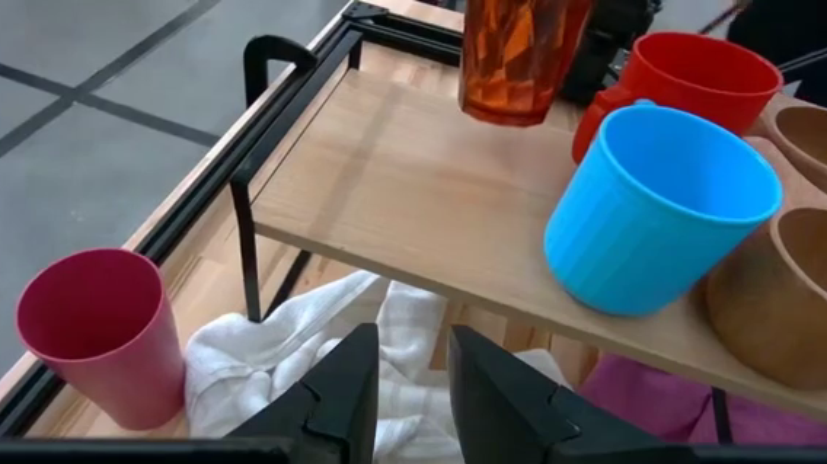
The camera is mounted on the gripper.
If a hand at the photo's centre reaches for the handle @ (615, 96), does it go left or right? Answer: right
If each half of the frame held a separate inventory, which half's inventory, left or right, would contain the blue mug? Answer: right
